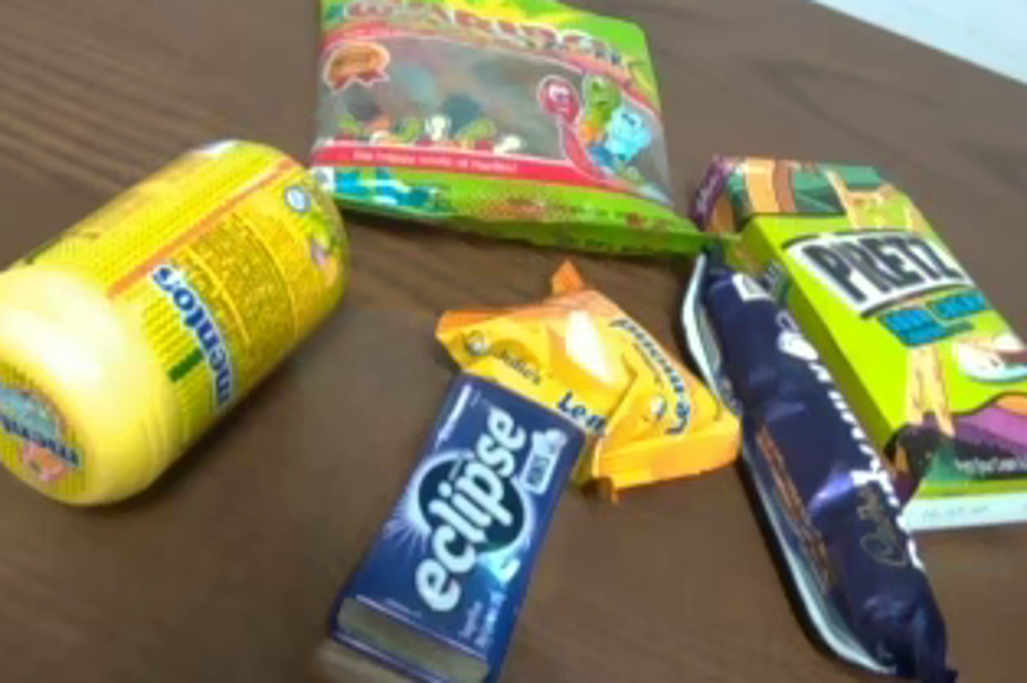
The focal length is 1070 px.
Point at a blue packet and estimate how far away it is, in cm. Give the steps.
Position in the image: (433, 593)
Edges: (399, 504), (531, 568)
Size in pixels = √((531 - 399)² + (568 - 504)²) = 147 px
Physical size ≈ 3.4 cm
Distance = focal length · physical size / size in pixels = 1070 · 3.4 / 147 = 24.7 cm
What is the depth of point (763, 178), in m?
0.380
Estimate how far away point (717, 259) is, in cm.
34.7
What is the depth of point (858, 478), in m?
0.291
